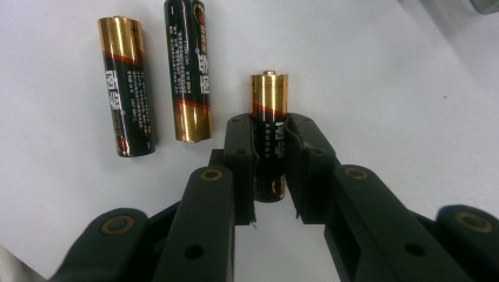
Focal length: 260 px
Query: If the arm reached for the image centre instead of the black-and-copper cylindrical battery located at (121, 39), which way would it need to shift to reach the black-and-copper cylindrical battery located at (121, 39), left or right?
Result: left
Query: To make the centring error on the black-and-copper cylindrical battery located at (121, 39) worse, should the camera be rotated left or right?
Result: right
